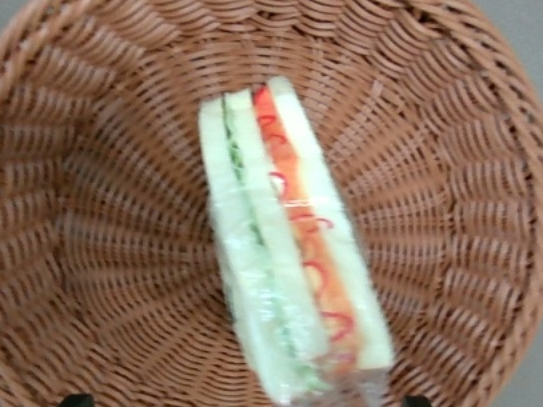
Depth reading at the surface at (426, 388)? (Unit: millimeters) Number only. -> 287
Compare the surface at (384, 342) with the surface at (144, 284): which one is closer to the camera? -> surface at (384, 342)
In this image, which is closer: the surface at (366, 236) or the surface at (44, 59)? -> surface at (44, 59)
